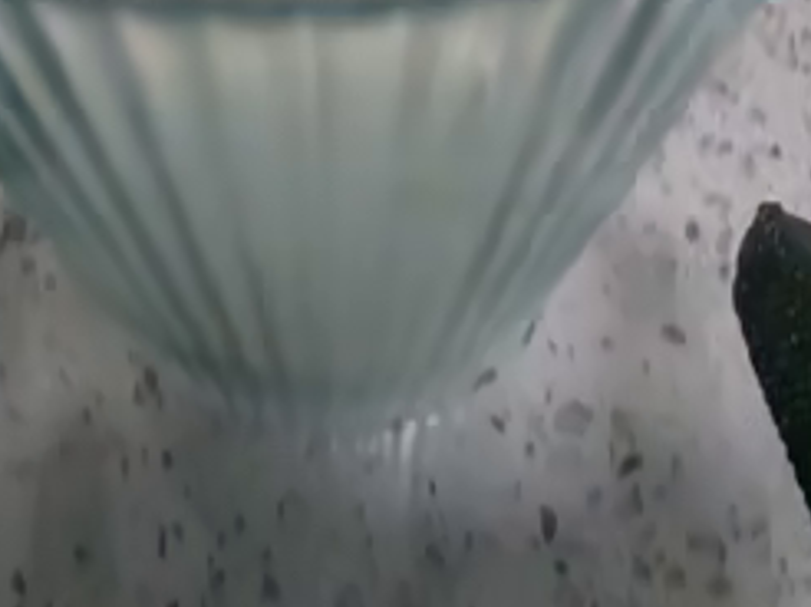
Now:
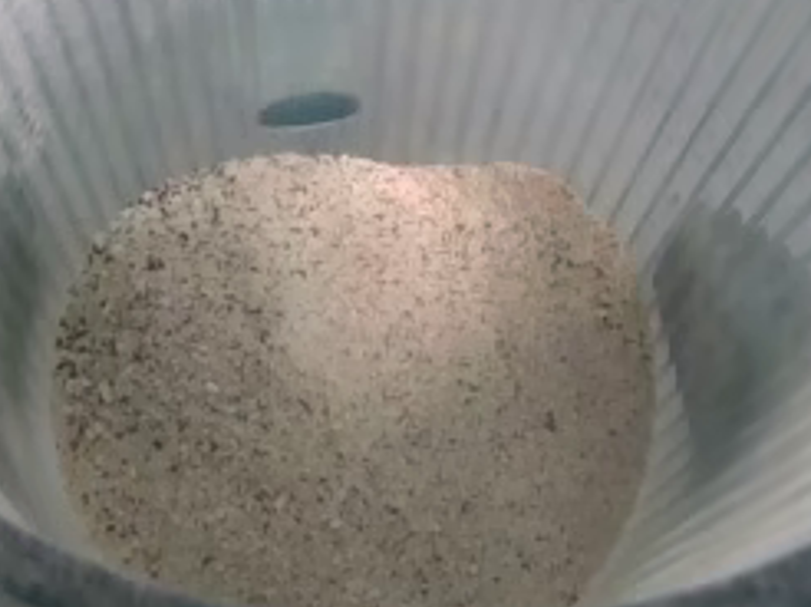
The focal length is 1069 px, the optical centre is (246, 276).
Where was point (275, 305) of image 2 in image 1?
hidden
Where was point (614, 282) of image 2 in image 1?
hidden
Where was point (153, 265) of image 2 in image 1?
hidden
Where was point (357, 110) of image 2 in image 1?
out of view
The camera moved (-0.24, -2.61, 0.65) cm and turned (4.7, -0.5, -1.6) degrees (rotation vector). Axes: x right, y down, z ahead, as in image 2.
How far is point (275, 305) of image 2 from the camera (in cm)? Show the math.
Same point in image 1: hidden, so can't triangulate
Depth ~ 16.6 cm
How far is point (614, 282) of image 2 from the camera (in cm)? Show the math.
Same point in image 1: hidden, so can't triangulate
Depth ~ 15.9 cm
